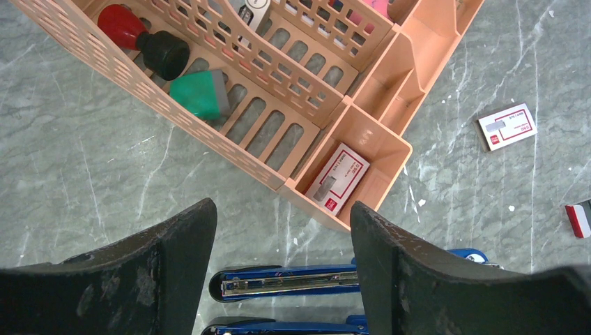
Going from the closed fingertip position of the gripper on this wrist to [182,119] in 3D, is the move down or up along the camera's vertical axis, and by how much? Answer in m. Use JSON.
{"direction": "up", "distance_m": 0.059}

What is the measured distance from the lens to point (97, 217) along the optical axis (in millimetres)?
279

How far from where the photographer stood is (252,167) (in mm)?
254

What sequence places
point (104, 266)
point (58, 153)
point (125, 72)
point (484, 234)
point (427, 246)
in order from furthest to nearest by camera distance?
point (484, 234) > point (58, 153) > point (125, 72) > point (427, 246) > point (104, 266)

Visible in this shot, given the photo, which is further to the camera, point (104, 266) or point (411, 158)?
point (411, 158)

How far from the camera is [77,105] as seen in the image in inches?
11.38

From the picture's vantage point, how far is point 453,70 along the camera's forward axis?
356mm

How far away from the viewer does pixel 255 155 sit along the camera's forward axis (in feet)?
1.01

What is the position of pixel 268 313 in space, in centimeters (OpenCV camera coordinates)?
(-2.5, 13.9, 29.0)

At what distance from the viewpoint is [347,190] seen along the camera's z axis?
0.30m

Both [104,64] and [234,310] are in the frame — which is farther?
[234,310]

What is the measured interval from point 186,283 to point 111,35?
0.27 meters

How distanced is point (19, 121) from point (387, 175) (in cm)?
34.1

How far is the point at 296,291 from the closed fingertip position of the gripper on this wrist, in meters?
0.15

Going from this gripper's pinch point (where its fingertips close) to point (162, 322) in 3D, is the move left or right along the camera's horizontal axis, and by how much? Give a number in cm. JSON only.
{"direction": "left", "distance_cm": 3.3}

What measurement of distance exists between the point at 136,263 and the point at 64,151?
277 mm

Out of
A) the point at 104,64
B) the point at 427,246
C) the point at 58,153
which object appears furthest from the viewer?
the point at 58,153

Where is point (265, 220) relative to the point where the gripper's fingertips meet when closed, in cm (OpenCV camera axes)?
(-2.3, 3.4, 15.1)

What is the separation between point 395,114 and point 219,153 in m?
0.19

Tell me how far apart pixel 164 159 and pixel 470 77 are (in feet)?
1.18

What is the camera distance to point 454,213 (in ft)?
1.09

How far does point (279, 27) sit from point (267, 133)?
4.65 inches

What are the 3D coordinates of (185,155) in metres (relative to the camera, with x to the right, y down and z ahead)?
(-0.108, -0.014, 0.298)

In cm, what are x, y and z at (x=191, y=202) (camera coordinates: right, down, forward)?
(-10.1, 3.2, 29.3)

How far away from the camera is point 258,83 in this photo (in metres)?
0.30

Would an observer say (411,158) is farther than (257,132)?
Yes

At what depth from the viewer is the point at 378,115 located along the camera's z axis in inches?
10.94
